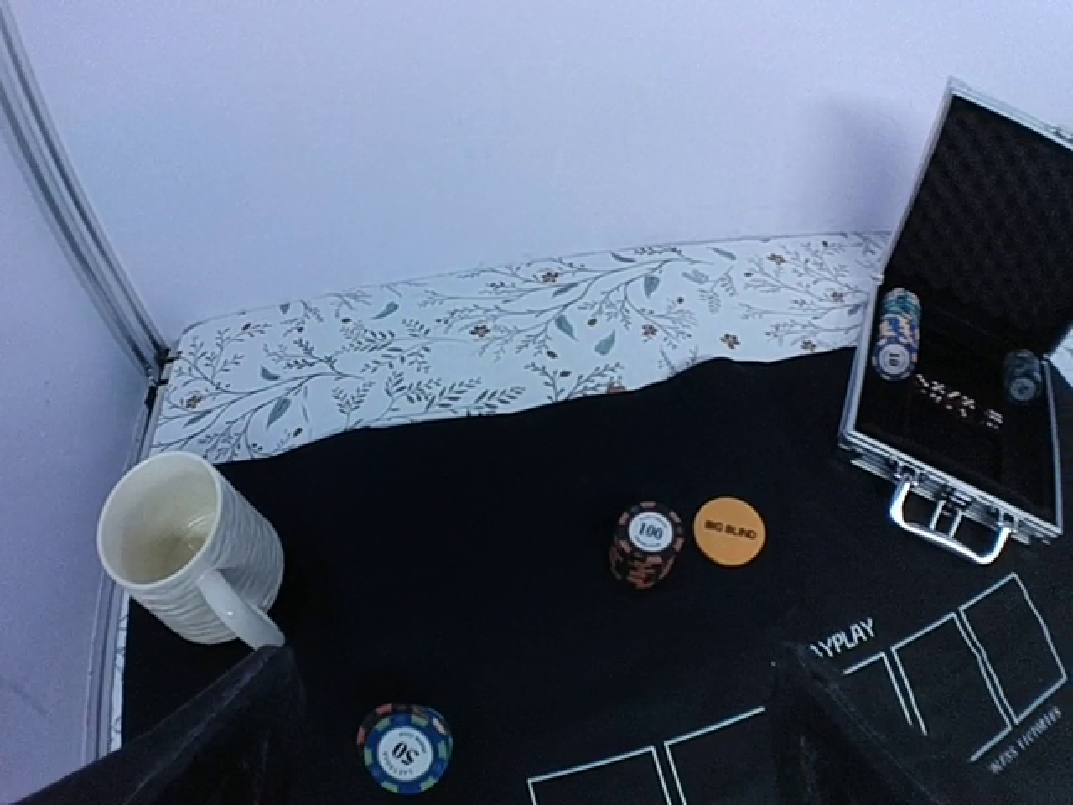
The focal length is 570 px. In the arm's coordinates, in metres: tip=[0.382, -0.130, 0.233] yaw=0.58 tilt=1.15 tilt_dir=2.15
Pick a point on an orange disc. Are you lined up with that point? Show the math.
Orange disc: at (728, 527)
Going straight down, the gripper lands at: (537, 763)
Offset right in the picture ≈ 0.125 m
Offset up in the picture ≈ 0.142 m
Picture right, in the arm's axes = (cos(yaw), sin(yaw)) = (cos(0.58), sin(0.58)) = (0.836, 0.548)
Picture up, in the arm's axes = (-sin(yaw), cos(yaw)) = (-0.548, 0.836)
Move = offset right × picture right + offset up × picture up = 0.125 × (0.836, 0.548) + 0.142 × (-0.548, 0.836) = (0.027, 0.187) m
Goal = tip + move = (0.382, -0.130) + (0.027, 0.187) = (0.409, 0.057) m
Distance to move = √(0.027² + 0.187²) = 0.189 m
Lined up (within 0.02 m)? 0.189 ≥ 0.02, so no
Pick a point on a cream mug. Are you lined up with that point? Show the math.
Cream mug: at (170, 524)
Going straight down, the gripper lands at: (537, 763)
Offset right in the picture ≈ -0.242 m
Offset up in the picture ≈ 0.123 m
Picture right, in the arm's axes = (cos(yaw), sin(yaw)) = (cos(0.58), sin(0.58)) = (0.836, 0.548)
Picture up, in the arm's axes = (-sin(yaw), cos(yaw)) = (-0.548, 0.836)
Move = offset right × picture right + offset up × picture up = -0.242 × (0.836, 0.548) + 0.123 × (-0.548, 0.836) = (-0.270, -0.030) m
Goal = tip + move = (0.382, -0.130) + (-0.270, -0.030) = (0.112, -0.160) m
Distance to move = √((-0.270)² + (-0.030)²) = 0.272 m
Lined up (within 0.02 m)? 0.272 ≥ 0.02, so no
